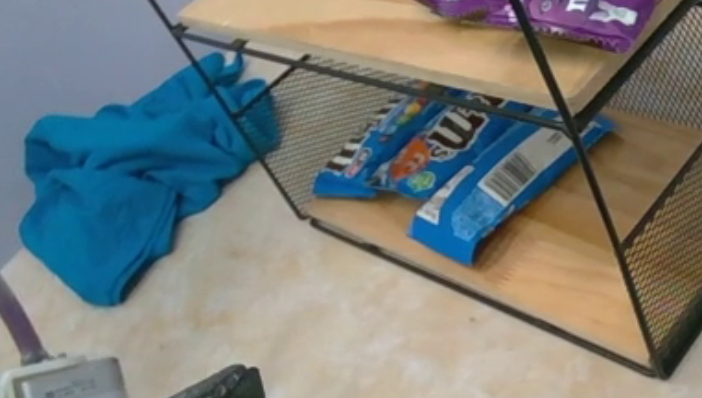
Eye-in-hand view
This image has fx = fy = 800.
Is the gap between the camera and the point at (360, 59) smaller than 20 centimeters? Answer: Nope
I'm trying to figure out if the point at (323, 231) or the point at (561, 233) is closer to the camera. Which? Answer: The point at (561, 233)
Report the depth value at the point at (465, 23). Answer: ~33.4 centimeters
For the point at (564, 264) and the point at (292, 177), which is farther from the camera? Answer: The point at (292, 177)
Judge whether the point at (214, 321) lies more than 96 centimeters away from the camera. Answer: Nope
